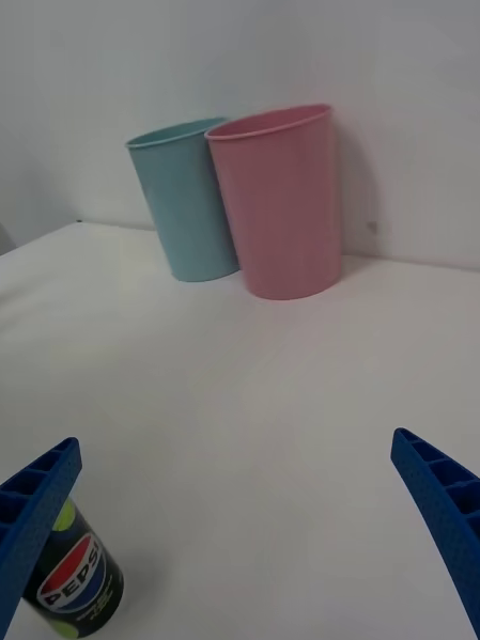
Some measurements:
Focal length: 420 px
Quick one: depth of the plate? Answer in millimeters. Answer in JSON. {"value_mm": null}
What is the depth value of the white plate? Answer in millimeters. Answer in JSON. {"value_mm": null}
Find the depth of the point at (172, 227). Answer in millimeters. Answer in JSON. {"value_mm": 647}
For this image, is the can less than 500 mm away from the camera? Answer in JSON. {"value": true}
